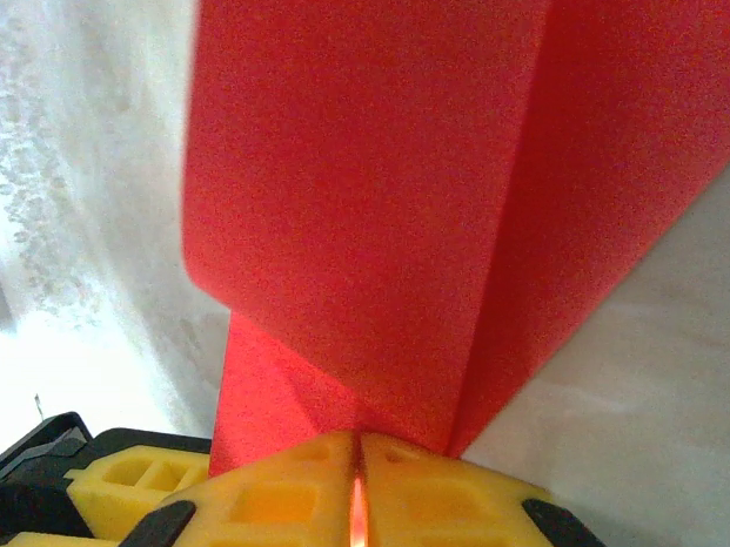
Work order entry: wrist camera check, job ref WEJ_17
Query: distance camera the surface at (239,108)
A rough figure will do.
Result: ~9 cm
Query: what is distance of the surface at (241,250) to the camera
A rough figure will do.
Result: ~9 cm
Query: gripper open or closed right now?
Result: It looks closed, with the two fingertips together.
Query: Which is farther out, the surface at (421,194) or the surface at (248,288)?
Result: the surface at (248,288)
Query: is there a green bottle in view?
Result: No, there's no green bottle in view.
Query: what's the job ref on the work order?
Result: The job ref is WEJ_17.
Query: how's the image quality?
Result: Grainy, with an overexposed patch at left.
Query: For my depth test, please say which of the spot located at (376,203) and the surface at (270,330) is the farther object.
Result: the surface at (270,330)
